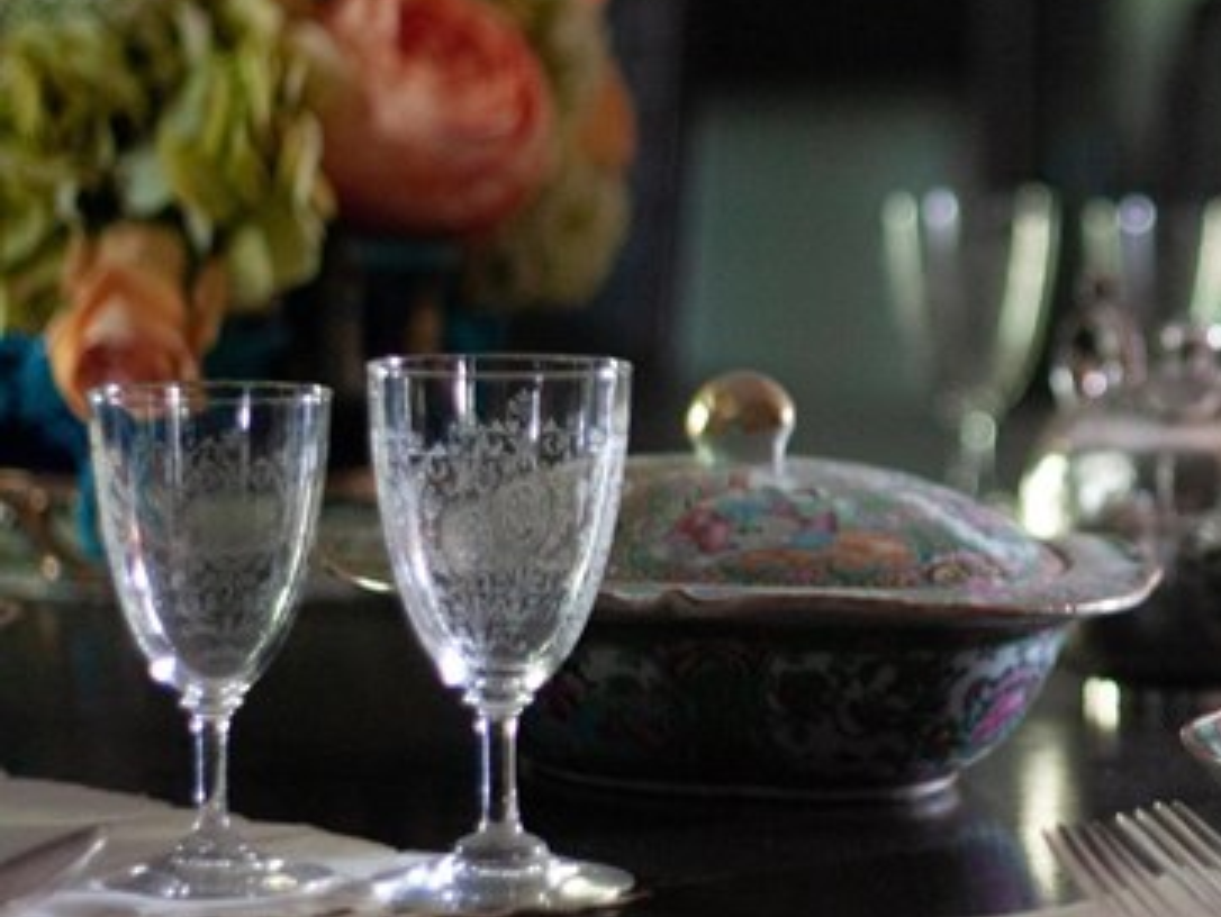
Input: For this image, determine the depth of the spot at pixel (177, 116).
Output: 1.86 m
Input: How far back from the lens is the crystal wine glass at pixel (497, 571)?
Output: 1.40 m
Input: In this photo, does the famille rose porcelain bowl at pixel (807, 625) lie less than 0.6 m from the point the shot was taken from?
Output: nope
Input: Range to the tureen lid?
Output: 1.54 m
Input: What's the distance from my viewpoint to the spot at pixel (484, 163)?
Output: 1.90 m
